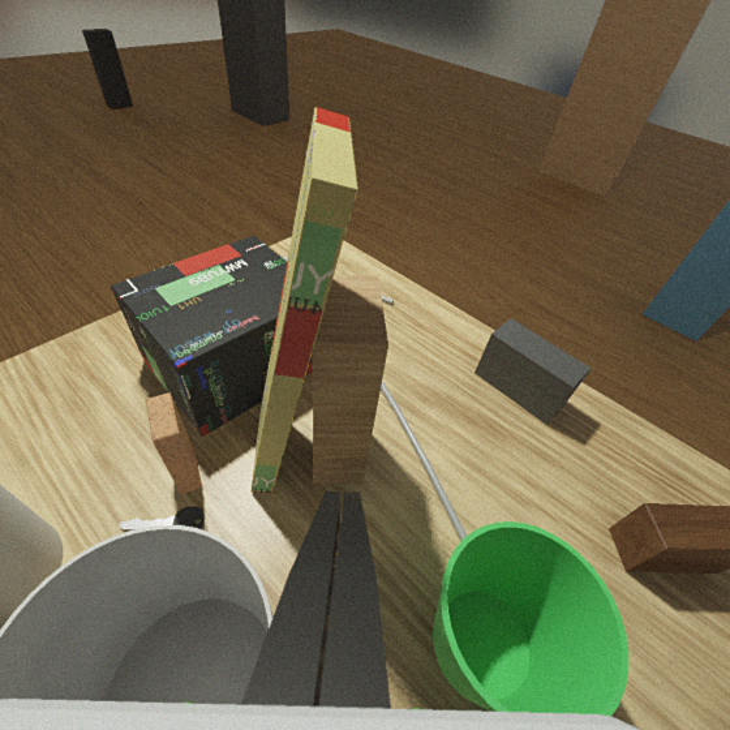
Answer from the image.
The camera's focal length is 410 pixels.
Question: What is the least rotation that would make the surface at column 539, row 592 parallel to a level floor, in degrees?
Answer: 80

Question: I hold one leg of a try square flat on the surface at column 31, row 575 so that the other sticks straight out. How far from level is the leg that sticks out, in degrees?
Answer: 0

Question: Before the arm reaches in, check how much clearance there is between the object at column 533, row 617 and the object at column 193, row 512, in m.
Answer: 0.159

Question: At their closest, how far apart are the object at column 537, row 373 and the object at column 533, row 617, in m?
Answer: 0.144

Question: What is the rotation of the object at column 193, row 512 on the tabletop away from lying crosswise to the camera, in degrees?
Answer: 5

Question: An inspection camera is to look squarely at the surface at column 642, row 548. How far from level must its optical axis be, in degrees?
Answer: 0

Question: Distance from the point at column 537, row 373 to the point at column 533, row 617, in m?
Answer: 0.178

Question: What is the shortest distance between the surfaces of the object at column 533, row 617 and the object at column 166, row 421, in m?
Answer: 0.167

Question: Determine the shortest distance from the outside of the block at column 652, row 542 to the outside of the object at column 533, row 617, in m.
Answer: 0.079

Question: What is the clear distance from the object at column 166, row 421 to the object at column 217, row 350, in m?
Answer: 0.012

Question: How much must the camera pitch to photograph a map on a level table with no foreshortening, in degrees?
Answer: 43

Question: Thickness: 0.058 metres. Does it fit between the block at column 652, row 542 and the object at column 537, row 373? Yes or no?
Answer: Yes.

